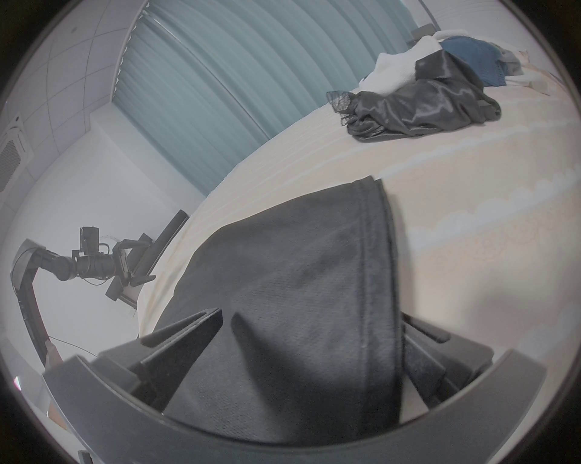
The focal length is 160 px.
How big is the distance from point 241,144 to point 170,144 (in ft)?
3.945

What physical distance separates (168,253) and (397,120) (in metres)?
0.924

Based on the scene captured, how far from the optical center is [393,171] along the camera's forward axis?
0.390 ft

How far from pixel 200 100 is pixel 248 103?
576 millimetres

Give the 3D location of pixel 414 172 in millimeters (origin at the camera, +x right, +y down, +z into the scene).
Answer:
(102, -50, 103)

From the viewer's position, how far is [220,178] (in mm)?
2053

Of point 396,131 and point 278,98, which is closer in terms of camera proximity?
point 396,131

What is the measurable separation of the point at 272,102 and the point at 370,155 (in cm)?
151.4

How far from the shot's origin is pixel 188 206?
7.276 feet

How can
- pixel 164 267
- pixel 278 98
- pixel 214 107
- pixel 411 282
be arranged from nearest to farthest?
pixel 411 282 → pixel 164 267 → pixel 278 98 → pixel 214 107

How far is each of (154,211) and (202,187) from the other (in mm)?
889

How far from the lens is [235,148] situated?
162.9 cm

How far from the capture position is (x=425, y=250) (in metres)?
0.069

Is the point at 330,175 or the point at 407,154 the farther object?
the point at 330,175

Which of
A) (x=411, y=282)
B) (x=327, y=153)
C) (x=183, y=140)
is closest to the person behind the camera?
(x=411, y=282)

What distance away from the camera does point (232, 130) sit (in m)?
1.455

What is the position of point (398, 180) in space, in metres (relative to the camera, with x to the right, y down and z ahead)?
(0.089, -0.043, 0.110)

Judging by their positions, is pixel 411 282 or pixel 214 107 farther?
pixel 214 107

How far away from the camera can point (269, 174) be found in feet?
1.189

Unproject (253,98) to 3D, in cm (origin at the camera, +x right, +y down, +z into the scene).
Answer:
(-34.4, -124.5, 116.3)

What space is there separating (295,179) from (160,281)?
1.780ft

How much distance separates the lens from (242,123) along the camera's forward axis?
1375 millimetres

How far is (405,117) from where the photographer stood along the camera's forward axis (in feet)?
0.400
